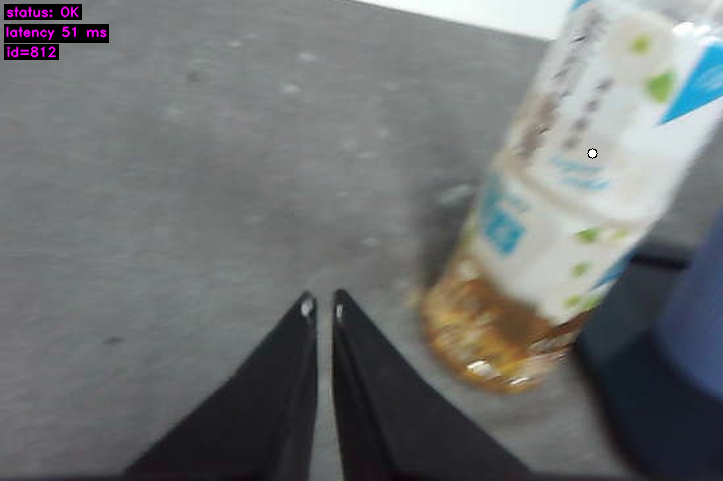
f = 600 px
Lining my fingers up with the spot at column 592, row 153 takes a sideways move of 0.089 metres right.
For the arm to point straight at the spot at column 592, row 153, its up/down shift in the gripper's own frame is 0.004 metres up.
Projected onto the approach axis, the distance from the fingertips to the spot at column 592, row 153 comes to 0.086 metres.
